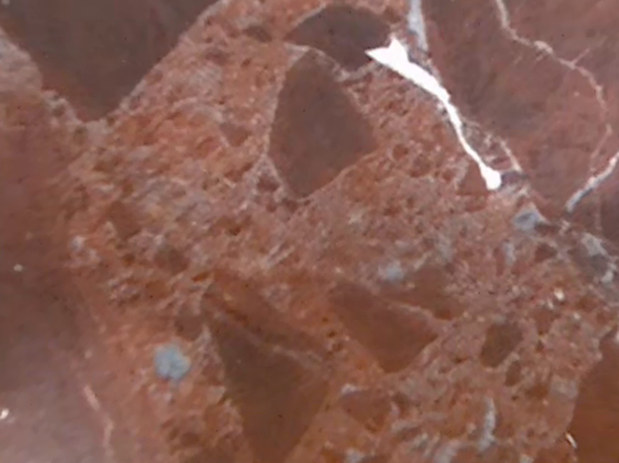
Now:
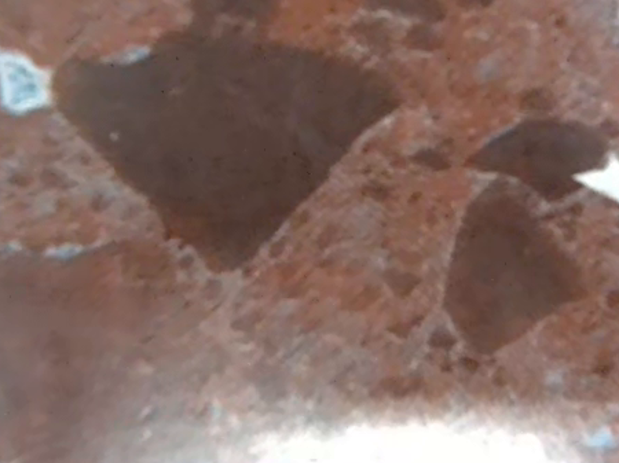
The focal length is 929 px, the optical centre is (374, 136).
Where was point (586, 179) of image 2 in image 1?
[375, 54]
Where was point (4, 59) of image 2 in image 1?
out of view
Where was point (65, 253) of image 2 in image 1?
out of view
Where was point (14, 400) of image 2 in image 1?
out of view
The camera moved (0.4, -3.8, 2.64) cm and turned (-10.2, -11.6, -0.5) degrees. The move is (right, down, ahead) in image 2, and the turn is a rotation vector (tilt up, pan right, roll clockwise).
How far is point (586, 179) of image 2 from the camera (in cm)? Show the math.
Same point in image 1: (375, 54)
Lens distortion: small
Corrected for the turn = (375, 54) rotated by (10.2, 11.6, 0.5) degrees = (571, -121)
Disparity in y = -121 - 179 = -300 px
Pixels from centre = -121 - 136 = -257 px
Depth = (focal length × move down - pixels from centre × move ahead) / disparity = (929 × (-3.8) - (-257) × 2.64) / (-300) = (-3530.2 - (-678.48)) / (-300) = -2851.72 / (-300) = 9.5 cm
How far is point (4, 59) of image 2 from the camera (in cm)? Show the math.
Same point in image 1: out of view, so can't triangulate
Depth by eye ≈ 9.2 cm
